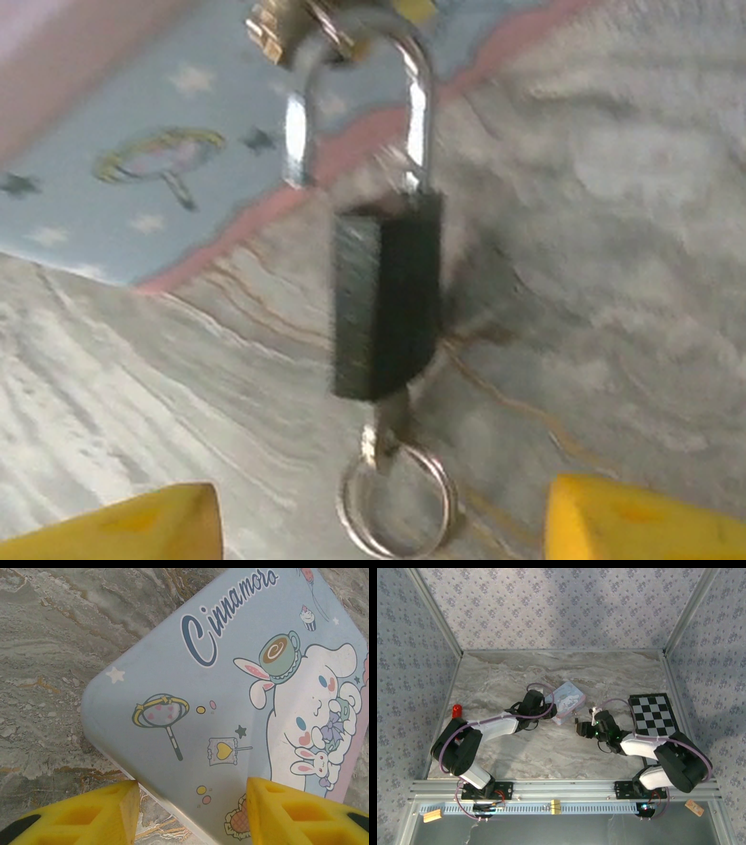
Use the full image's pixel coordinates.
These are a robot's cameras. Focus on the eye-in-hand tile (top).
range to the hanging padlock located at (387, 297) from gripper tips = 3.2 cm
